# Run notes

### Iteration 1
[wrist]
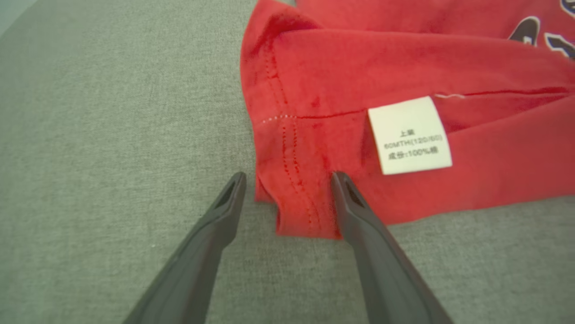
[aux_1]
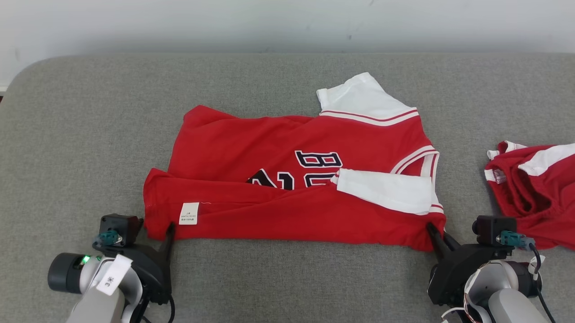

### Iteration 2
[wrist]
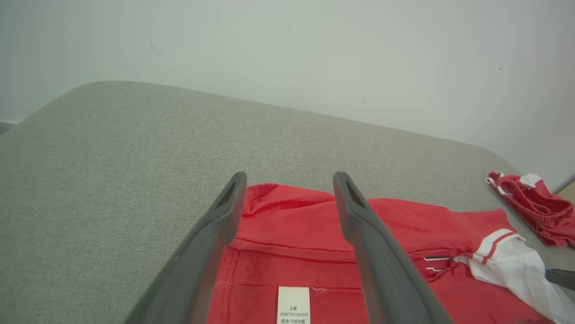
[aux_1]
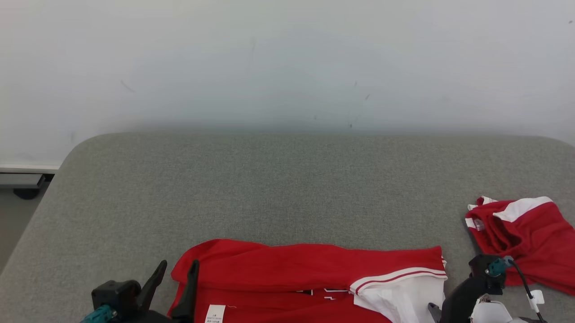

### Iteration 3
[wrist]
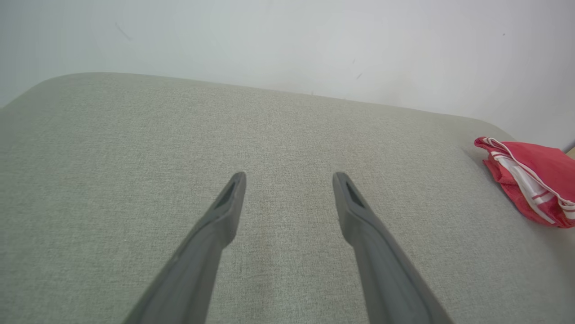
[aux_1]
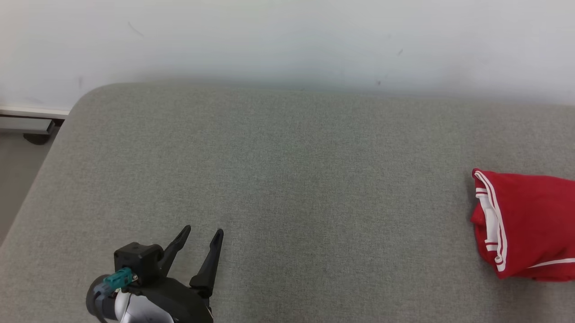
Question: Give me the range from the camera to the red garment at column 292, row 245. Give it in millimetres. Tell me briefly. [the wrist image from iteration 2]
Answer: I'd say 182mm.

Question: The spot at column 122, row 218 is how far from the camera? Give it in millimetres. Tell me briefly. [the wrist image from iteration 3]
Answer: The camera is 183mm from the spot at column 122, row 218.

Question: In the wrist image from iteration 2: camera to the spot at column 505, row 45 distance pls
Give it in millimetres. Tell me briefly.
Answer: Roughly 575mm from the viewpoint.

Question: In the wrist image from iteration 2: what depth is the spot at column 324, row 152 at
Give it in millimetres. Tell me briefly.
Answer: The camera is 342mm from the spot at column 324, row 152.

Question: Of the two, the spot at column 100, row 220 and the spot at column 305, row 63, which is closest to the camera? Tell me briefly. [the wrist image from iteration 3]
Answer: the spot at column 100, row 220

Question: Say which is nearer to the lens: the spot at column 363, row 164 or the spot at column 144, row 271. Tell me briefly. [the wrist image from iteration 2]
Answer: The closer one is the spot at column 144, row 271.

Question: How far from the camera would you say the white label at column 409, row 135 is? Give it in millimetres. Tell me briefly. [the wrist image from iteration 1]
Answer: I'd estimate 83mm.

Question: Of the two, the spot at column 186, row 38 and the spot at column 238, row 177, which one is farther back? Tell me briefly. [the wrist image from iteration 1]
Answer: It would be the spot at column 186, row 38.

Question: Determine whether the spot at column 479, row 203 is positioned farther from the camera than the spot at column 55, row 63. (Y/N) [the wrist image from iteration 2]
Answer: N

